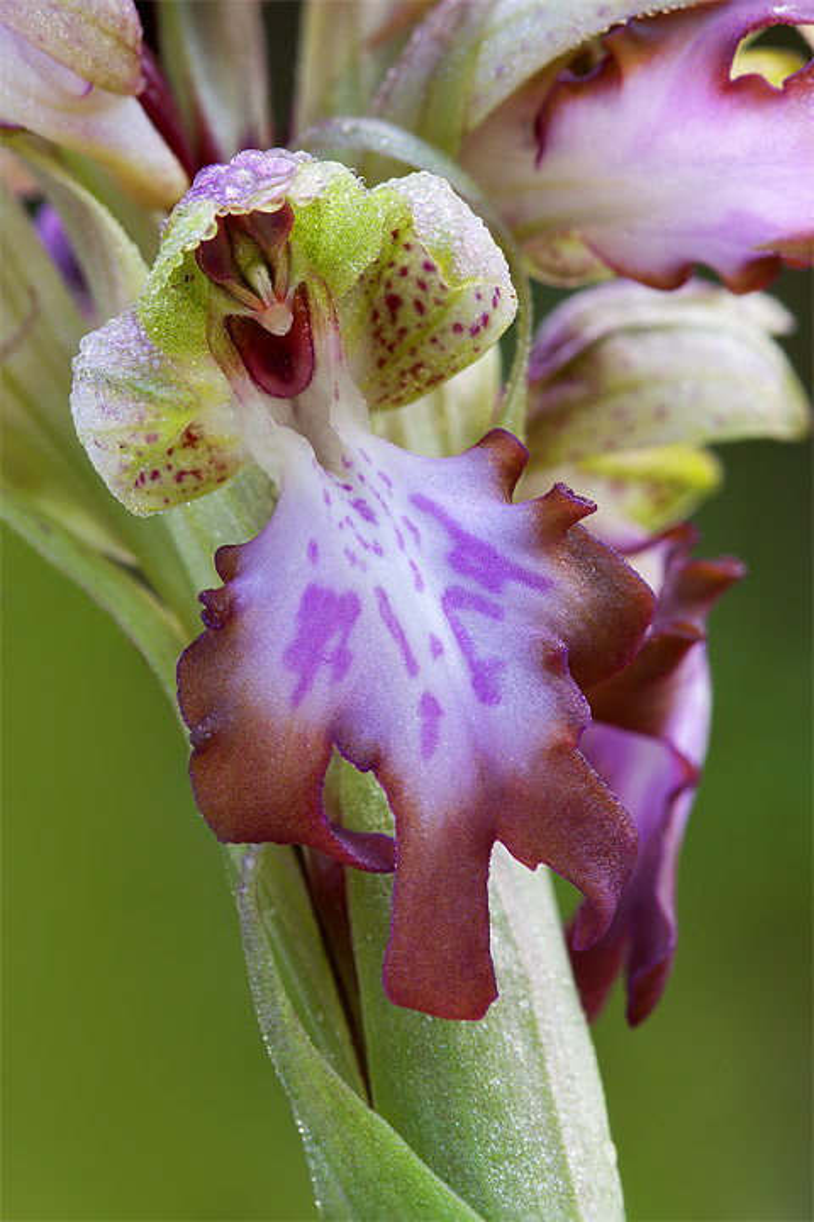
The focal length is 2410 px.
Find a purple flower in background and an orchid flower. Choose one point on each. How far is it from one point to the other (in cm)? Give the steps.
Purple flower in background: pixel (653, 767), depth ≈ 13.4 cm
Orchid flower: pixel (365, 552), depth ≈ 10.8 cm
Gap in the image plane ≈ 1.9 cm
Depth gap = 13.4 - 10.8 = 2.6 cm
Straight-line distance = √(gap in the image plane² + depth gap²) = √(1.9² + 2.6²) = 3.2 cm
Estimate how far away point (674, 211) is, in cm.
12.2
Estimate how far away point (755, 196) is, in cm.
11.9
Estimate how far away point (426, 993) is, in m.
0.102
